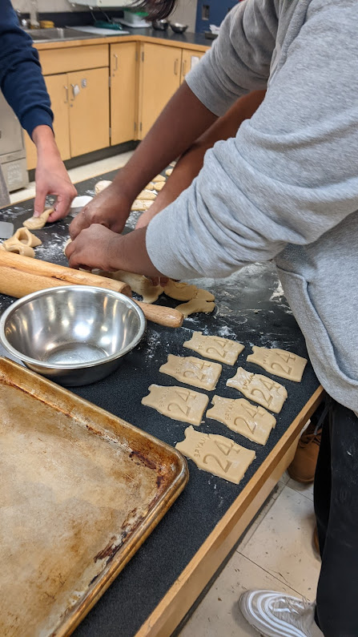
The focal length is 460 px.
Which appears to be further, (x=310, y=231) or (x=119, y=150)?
(x=119, y=150)

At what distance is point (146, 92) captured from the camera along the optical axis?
4355mm

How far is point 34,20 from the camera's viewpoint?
12.9 ft

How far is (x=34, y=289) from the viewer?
1.04m

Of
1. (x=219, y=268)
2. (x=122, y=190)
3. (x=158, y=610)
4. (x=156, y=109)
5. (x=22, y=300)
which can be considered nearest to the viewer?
(x=158, y=610)

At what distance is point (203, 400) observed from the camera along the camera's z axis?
2.89 ft

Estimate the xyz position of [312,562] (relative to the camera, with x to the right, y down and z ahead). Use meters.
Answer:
(0.42, 0.77, 1.46)

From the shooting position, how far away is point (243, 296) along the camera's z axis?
123 centimetres

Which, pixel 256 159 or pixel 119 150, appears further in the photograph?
pixel 119 150

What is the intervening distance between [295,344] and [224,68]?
2.17 ft

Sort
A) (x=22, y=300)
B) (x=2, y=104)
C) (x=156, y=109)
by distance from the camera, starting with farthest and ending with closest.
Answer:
(x=156, y=109), (x=2, y=104), (x=22, y=300)

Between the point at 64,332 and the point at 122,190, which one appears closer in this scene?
the point at 64,332

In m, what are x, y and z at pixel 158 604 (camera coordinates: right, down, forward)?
(-0.03, 0.34, 0.56)

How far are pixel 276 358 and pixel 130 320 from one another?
0.32 metres

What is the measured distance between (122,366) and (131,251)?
23 centimetres

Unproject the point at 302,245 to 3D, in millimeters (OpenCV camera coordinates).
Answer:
(193, -114, 727)

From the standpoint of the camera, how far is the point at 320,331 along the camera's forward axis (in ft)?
2.48

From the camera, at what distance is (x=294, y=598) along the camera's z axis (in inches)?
51.6

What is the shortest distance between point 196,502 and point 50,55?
3673 mm

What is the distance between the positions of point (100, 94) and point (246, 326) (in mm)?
3662

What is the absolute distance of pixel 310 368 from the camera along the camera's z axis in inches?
39.4

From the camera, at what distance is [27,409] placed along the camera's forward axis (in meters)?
0.77

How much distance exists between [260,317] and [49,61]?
322 cm
